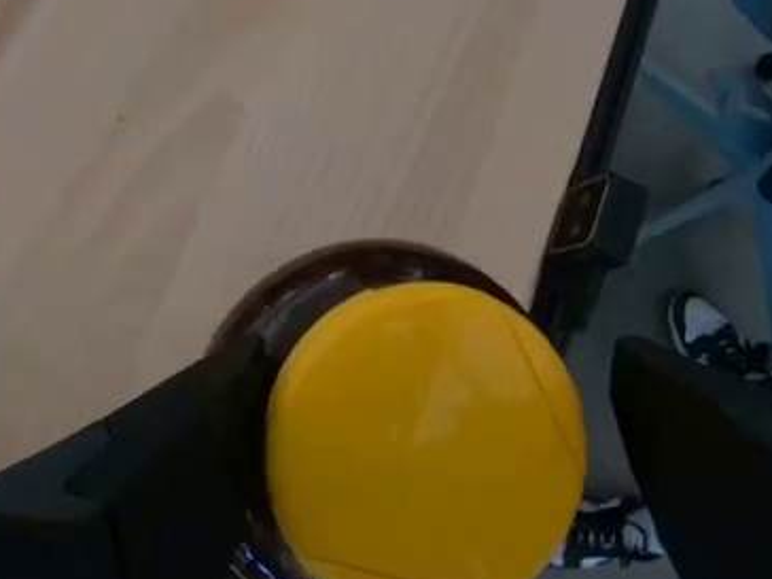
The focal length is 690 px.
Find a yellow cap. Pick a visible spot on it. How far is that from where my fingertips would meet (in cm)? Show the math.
Where the fingertips would meet: pixel (448, 372), depth ≈ 11.0 cm
Yellow cap: pixel (425, 414), depth ≈ 9.2 cm
Forward = object depth - fingertip depth = 9.2 - 11.0 = -1.8 cm
Right of the fingertips ≈ -0.5 cm
Down from the fingertips ≈ 0.3 cm
Distance = √(forward² + right² + down²) = √((-1.8)² + (-0.5)² + 0.3²) = 1.9 cm
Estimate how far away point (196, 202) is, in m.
0.234
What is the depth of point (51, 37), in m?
0.232
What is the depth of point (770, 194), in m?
0.868
